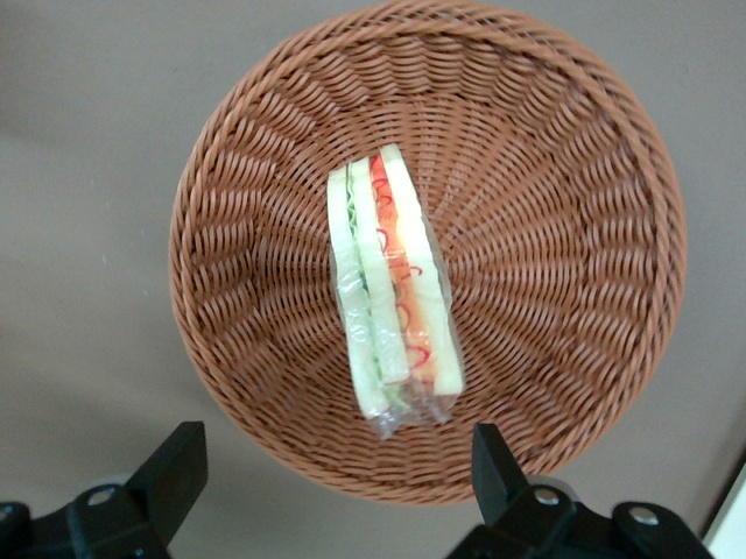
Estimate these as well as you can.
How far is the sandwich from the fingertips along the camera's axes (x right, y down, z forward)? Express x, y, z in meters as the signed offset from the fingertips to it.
[0.019, -0.045, 0.034]
